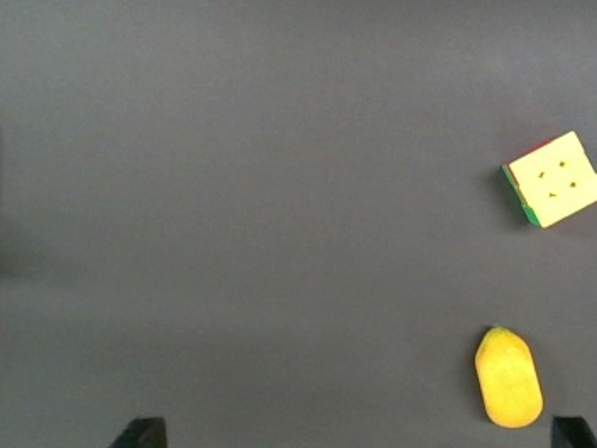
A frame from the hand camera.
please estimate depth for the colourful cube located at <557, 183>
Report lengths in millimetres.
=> Roughly 500 millimetres
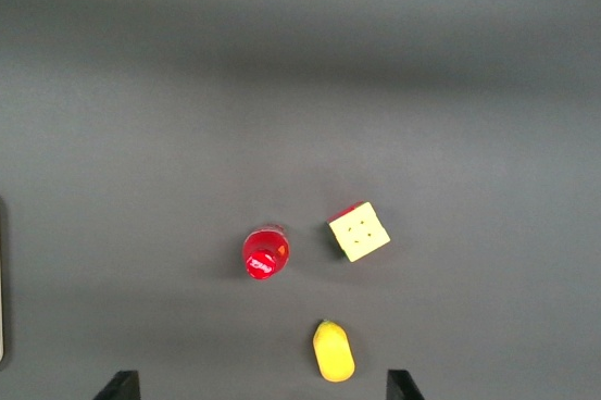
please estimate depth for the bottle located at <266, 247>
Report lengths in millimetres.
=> Roughly 424 millimetres
